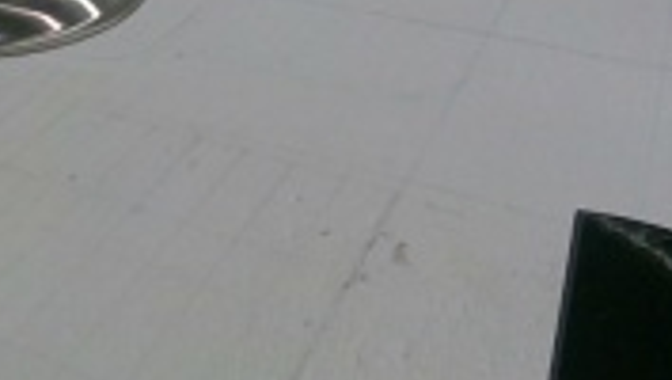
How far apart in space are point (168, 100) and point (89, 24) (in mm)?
79

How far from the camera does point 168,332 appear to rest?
0.774 ft

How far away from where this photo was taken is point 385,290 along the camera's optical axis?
260 mm

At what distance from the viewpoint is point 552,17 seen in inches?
16.61

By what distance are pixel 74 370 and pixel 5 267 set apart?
0.169 ft

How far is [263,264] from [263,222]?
0.02 m

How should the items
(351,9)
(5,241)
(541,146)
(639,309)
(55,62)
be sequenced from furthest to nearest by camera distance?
(351,9) → (55,62) → (541,146) → (5,241) → (639,309)

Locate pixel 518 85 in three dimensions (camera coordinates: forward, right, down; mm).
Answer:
(367, 73, -43)

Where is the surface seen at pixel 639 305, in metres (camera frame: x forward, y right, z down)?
(0.093, 0.031, 0.012)

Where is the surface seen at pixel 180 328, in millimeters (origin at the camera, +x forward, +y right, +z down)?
(238, -46, 41)

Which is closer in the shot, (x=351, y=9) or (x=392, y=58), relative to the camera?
(x=392, y=58)

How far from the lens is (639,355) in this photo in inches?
3.67

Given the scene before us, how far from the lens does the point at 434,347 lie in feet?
0.80

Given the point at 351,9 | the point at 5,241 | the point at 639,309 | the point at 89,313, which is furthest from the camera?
the point at 351,9

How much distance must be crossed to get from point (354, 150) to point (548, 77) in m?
0.10

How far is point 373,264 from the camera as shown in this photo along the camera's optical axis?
269 mm

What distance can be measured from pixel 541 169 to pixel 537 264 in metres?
0.05

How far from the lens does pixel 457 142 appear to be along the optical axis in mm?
329

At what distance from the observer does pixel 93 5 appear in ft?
1.29

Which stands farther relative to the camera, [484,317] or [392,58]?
[392,58]

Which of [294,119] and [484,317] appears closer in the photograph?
[484,317]

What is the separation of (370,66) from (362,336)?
0.16 m

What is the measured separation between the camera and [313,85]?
0.36 m
